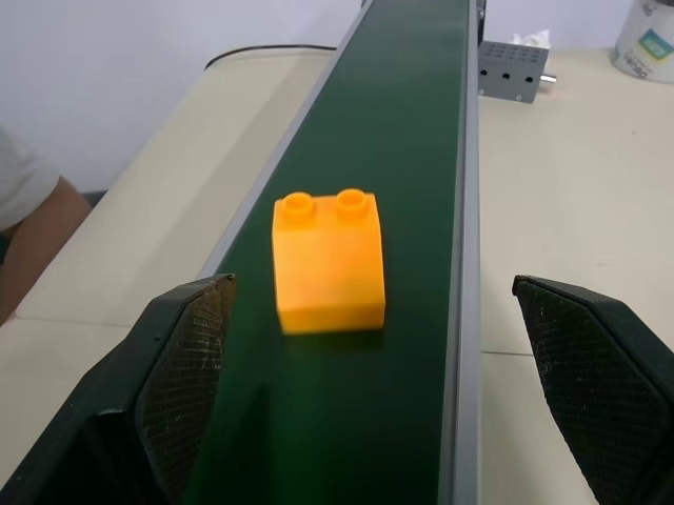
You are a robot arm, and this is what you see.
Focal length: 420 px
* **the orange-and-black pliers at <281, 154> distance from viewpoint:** not in the image
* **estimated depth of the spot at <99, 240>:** 28 cm
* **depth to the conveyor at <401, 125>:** 20 cm
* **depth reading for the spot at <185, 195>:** 31 cm
